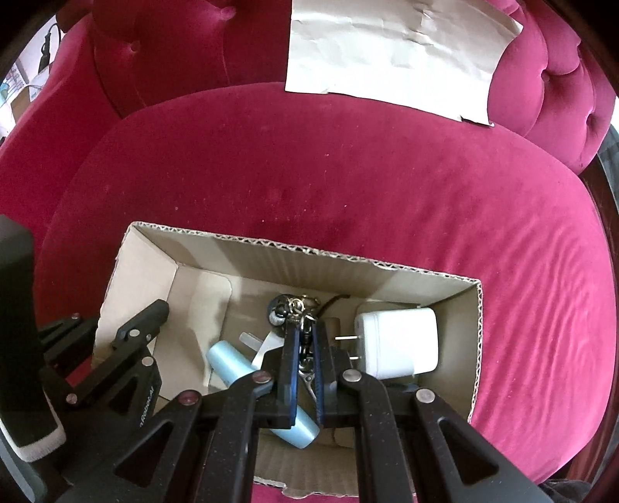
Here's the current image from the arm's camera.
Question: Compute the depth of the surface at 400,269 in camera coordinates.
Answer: ~11 cm

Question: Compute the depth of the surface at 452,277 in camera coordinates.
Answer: ~10 cm

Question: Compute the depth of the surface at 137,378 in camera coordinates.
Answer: ~9 cm

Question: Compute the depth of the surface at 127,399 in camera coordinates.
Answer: ~8 cm

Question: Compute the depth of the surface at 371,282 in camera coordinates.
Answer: ~13 cm

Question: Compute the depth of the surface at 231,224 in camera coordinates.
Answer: ~19 cm

